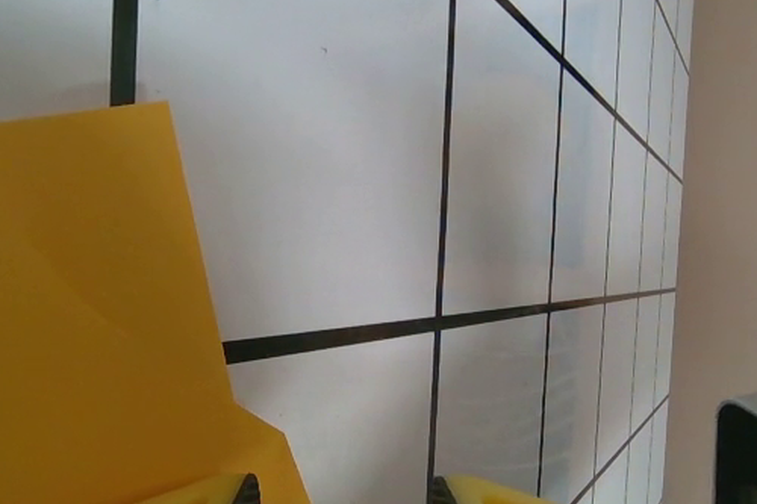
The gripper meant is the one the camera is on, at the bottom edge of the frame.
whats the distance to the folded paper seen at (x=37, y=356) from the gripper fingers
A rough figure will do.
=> Around 2 inches
